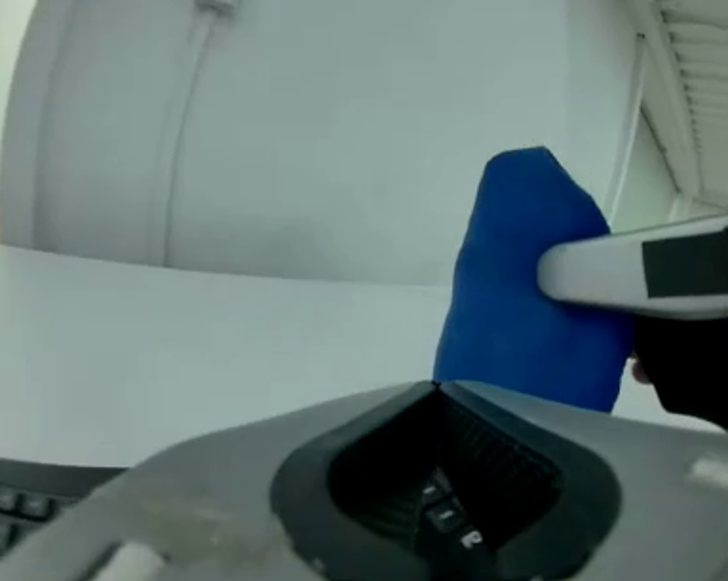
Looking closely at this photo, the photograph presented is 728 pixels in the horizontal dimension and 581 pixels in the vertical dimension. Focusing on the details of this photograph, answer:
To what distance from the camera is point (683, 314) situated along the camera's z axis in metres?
0.05

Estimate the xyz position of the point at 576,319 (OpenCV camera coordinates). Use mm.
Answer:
(86, 16, 98)

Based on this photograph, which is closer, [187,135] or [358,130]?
[187,135]

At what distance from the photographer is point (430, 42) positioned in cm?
52.2

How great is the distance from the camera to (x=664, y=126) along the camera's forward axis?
1.39 m

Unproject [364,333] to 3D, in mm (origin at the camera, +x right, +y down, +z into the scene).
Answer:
(-1, 60, 406)

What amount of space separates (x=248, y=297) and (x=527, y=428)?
428mm

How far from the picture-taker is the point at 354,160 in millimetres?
602

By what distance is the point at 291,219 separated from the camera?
0.61 m

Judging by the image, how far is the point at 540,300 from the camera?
0.351 feet

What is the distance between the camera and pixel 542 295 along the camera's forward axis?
4.19 inches

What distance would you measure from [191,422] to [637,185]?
2909 millimetres

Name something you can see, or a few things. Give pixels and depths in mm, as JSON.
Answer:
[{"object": "cloth", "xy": [517, 283], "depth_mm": 111}]

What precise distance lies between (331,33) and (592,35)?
3.915ft

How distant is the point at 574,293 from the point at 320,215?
58.9 centimetres

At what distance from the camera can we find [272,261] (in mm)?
630

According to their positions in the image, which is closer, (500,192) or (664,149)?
(500,192)

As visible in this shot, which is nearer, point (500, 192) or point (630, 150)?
point (500, 192)
